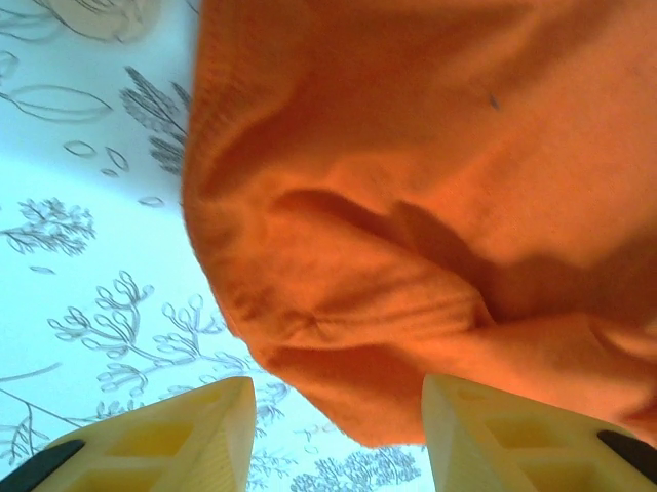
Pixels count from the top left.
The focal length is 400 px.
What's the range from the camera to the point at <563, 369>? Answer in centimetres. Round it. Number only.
13

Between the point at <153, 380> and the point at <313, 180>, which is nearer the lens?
point at <313, 180>

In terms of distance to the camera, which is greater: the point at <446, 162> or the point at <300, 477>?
point at <300, 477>

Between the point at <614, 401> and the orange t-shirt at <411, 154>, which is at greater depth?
point at <614, 401>

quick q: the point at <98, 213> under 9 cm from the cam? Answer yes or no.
no

